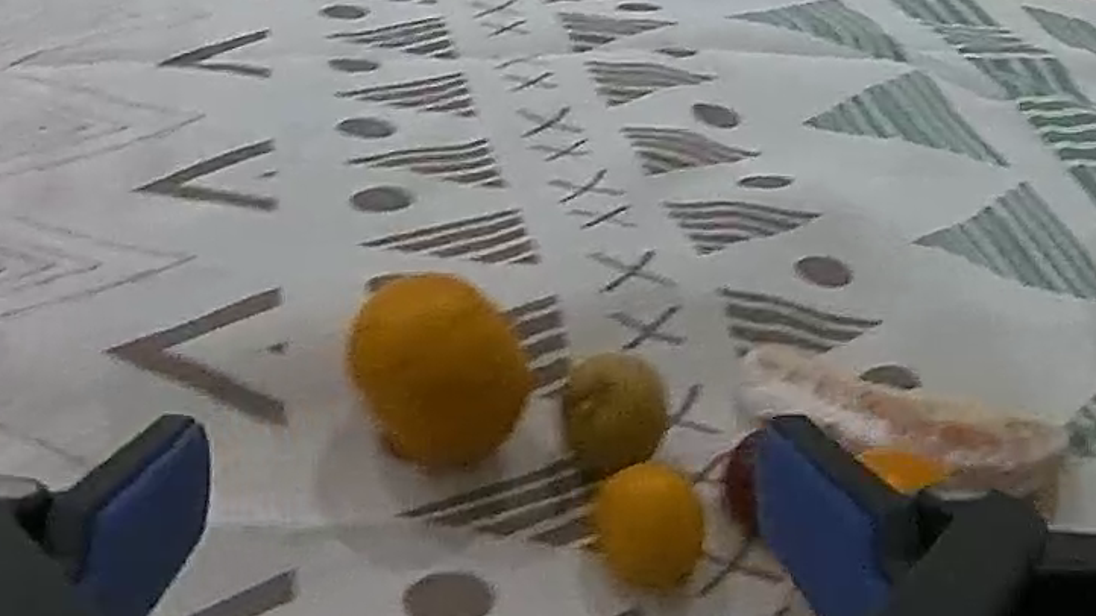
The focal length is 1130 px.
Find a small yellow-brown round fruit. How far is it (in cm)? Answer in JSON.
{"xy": [436, 361], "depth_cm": 23.2}
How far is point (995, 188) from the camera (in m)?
0.37
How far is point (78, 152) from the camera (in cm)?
33.9
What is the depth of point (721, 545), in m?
0.23
